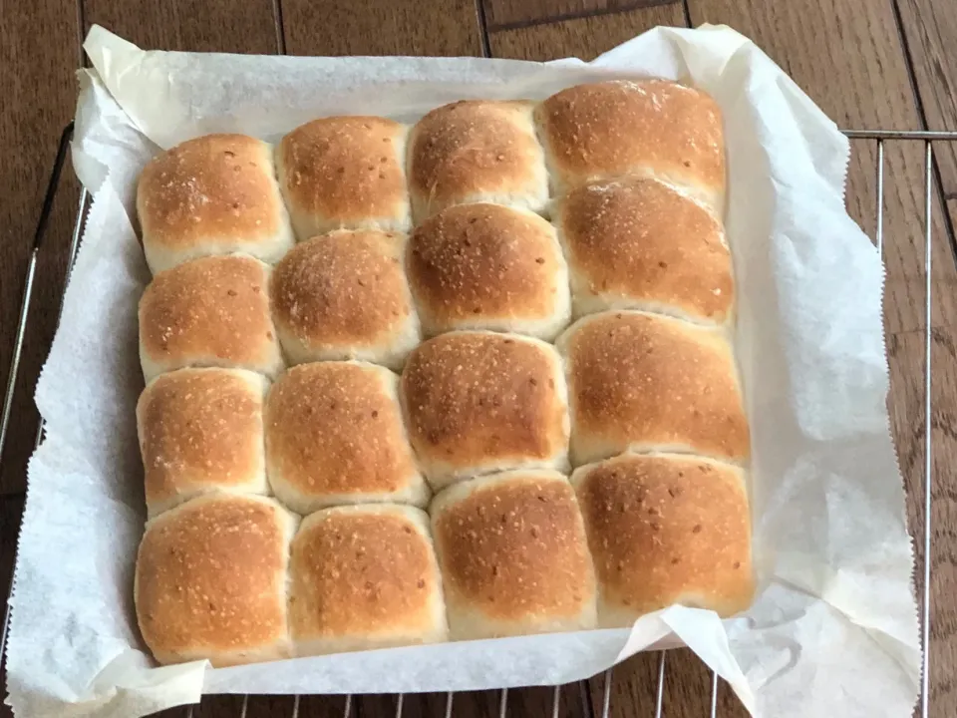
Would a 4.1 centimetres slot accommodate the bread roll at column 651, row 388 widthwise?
nope
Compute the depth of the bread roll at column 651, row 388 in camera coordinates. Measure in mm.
Looks like 462 millimetres.
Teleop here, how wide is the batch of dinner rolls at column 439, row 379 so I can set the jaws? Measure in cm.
I'd put it at 21.5 centimetres.
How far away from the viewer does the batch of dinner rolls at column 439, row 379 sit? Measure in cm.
Somewhere near 46.8 centimetres.
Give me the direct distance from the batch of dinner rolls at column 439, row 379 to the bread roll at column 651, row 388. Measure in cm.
Best guess: 7.2 centimetres.
